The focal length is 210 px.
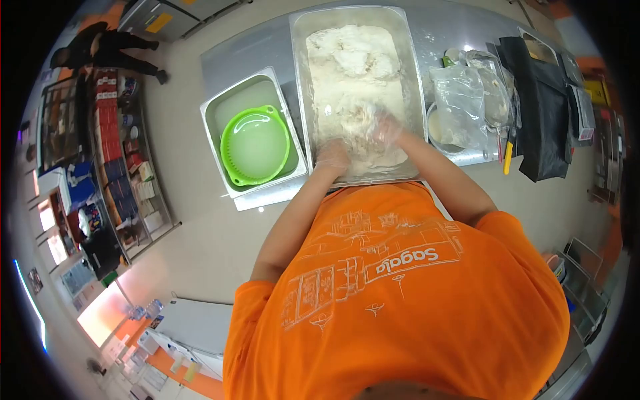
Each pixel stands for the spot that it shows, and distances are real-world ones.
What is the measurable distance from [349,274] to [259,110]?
20.02 inches

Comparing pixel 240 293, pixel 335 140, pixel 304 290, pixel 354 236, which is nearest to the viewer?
pixel 304 290

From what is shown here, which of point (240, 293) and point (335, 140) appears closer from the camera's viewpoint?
point (240, 293)

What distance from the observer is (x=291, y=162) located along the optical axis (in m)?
0.551

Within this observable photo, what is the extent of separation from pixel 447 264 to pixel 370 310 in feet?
0.318

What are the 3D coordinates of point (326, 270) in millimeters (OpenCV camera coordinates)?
(4, 90, 264)

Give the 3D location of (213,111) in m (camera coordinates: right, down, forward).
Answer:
(-0.342, -0.287, 0.522)

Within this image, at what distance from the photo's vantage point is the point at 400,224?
0.952 ft

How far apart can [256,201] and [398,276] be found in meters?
0.637

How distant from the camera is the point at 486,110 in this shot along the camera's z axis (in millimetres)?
469

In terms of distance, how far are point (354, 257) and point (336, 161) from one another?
28.0 centimetres

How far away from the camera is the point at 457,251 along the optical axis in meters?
0.195

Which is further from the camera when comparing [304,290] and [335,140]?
[335,140]

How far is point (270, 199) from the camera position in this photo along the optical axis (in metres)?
0.734

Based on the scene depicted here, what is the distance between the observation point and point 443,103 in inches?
18.87

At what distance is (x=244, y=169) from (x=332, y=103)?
13.82 inches

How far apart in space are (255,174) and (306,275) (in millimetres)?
453

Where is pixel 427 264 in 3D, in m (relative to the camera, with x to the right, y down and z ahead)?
(0.113, 0.067, 0.196)

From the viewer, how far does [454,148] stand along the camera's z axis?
0.582 m

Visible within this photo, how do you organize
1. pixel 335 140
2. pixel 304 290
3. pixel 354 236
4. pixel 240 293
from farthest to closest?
pixel 335 140, pixel 240 293, pixel 354 236, pixel 304 290

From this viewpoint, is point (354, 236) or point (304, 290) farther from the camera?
point (354, 236)

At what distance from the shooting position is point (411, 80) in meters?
0.457

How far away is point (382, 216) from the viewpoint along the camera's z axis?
1.086 ft
